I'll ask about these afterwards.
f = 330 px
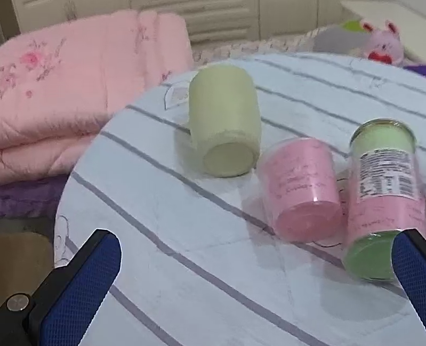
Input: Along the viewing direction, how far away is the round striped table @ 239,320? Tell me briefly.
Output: The camera is 222 mm from the round striped table @ 239,320.
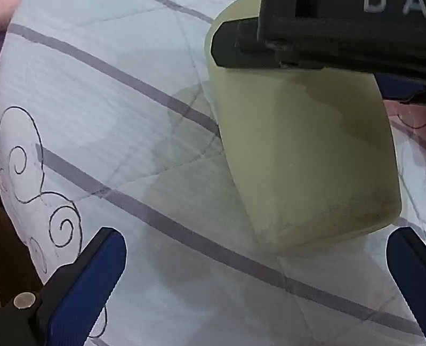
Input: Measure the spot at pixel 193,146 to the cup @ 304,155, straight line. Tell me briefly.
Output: Roughly 66 mm in a straight line.
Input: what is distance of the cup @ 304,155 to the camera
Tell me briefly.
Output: Maybe 116 mm.
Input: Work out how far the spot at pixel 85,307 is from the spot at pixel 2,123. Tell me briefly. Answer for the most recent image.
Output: Somewhere around 130 mm.
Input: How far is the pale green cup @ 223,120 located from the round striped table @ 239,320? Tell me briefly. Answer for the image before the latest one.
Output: That's roughly 177 mm.
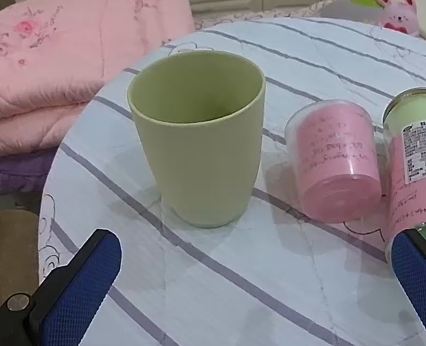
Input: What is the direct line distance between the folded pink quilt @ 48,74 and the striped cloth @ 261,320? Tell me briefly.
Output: About 783 mm, straight-line.
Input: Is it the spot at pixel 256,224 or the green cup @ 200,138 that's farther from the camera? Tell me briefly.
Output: The spot at pixel 256,224 is more distant.
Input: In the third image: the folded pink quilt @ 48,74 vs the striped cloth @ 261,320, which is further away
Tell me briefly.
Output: That would be the folded pink quilt.
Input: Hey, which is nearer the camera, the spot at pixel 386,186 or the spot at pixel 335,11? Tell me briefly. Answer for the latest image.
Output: The spot at pixel 386,186 is in front.
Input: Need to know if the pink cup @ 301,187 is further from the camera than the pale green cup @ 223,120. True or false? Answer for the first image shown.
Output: false
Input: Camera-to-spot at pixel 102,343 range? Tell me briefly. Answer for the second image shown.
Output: Looks like 129 mm.
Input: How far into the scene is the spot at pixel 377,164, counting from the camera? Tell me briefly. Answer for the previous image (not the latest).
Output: 113 mm, roughly.
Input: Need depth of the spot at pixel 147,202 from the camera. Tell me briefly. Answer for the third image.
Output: Estimated at 251 mm.
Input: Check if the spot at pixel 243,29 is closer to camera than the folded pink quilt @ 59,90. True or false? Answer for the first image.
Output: false
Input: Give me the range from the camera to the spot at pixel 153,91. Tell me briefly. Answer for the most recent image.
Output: Somewhere near 201 mm.
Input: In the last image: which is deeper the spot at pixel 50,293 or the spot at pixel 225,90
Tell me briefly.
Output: The farther one is the spot at pixel 225,90.
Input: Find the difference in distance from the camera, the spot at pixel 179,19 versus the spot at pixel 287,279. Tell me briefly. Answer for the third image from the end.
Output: Around 1236 mm deeper.
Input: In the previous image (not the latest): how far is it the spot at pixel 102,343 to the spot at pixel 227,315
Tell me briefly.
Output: roughly 59 mm
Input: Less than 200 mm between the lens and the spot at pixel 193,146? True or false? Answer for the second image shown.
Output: true
